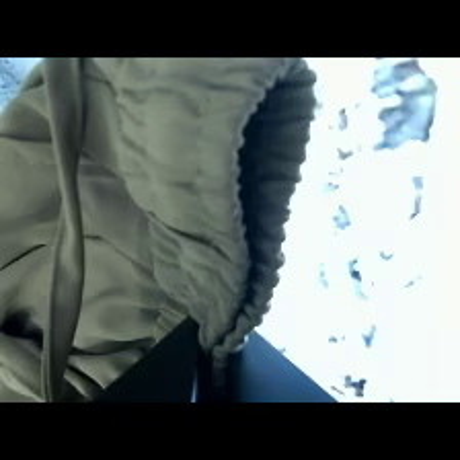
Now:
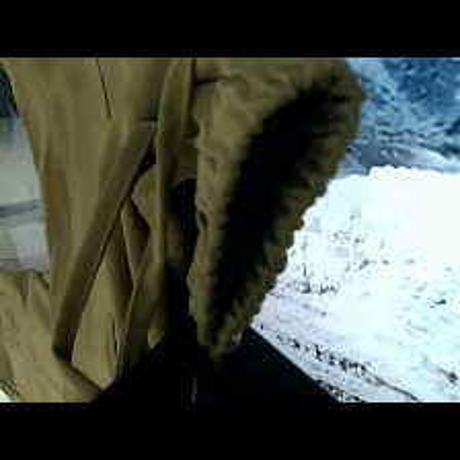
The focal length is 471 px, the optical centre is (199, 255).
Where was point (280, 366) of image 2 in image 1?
on the gripper
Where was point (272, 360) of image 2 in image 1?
on the gripper
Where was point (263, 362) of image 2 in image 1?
on the gripper
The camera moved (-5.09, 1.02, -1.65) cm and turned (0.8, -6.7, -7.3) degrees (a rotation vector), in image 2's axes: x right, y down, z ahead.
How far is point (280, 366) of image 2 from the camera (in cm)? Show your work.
Match in image 1: it moves with the camera, so can't triangulate
Estimated depth ~ 11.5 cm
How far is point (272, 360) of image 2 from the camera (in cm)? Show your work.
Match in image 1: it moves with the camera, so can't triangulate
Estimated depth ~ 11.8 cm
